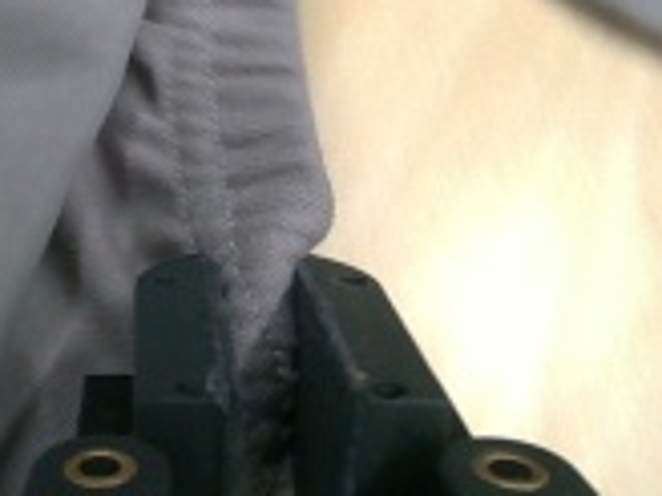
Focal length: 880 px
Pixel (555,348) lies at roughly 13.2 cm from the camera.
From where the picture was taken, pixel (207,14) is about 12.2 cm away.
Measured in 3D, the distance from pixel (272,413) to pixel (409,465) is 2.3 cm.
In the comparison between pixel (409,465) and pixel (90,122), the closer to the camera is pixel (409,465).
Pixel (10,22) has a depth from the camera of 11.6 cm.
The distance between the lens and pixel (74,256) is 10.2 cm.
